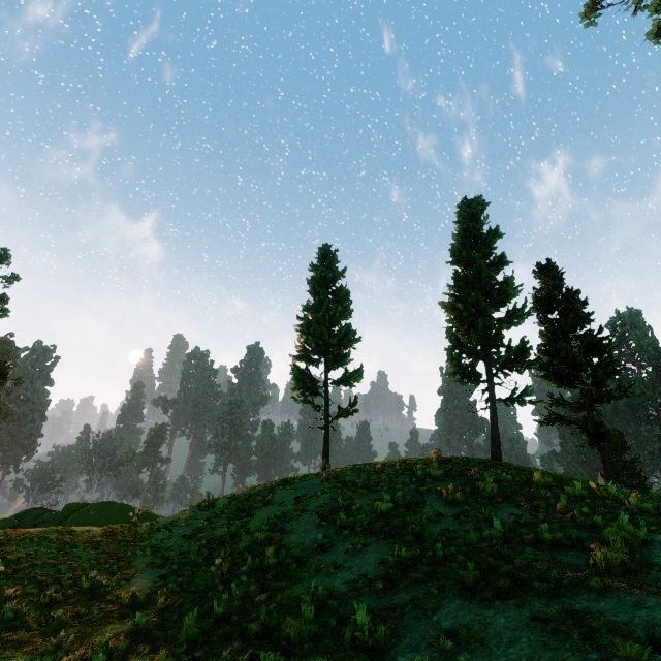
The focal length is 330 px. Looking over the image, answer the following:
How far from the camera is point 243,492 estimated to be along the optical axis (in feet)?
59.5

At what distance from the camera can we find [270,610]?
21.7ft

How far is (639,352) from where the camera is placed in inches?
3091

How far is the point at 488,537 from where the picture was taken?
291 inches

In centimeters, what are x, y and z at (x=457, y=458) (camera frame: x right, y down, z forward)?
(594, 599, 1552)

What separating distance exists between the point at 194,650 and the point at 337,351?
17.3m

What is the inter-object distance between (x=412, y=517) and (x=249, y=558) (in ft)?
16.5

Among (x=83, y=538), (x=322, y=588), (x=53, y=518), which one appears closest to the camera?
(x=322, y=588)

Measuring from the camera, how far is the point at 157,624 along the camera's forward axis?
289 inches

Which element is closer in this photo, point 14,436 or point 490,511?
point 490,511

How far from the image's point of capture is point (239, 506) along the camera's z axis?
1540cm

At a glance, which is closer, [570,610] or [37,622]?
[570,610]

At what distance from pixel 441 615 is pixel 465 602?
0.49m

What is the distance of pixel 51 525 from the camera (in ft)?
56.3

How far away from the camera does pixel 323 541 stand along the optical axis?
9.73 meters

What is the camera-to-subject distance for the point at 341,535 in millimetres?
9969

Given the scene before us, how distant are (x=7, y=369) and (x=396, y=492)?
34.8 metres

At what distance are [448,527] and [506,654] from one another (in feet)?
17.9

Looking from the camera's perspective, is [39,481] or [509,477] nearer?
[509,477]

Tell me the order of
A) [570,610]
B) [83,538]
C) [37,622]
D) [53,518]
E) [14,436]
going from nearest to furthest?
[570,610] < [37,622] < [83,538] < [53,518] < [14,436]

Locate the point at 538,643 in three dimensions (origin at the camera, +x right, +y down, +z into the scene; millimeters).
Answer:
(2413, 3634, 3832)

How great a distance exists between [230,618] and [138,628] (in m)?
2.19

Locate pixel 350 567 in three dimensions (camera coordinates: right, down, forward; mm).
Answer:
(486, 5718, 7973)
